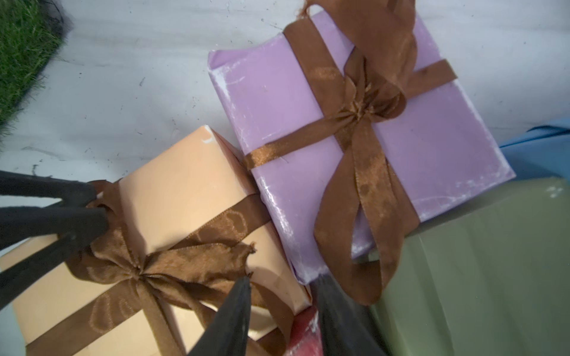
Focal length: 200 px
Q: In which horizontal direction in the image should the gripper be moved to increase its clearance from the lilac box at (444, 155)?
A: Left
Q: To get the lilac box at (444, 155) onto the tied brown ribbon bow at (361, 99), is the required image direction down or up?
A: Up
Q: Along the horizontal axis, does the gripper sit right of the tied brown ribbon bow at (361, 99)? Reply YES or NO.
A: NO
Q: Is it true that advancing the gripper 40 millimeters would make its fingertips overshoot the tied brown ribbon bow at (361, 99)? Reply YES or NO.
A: NO
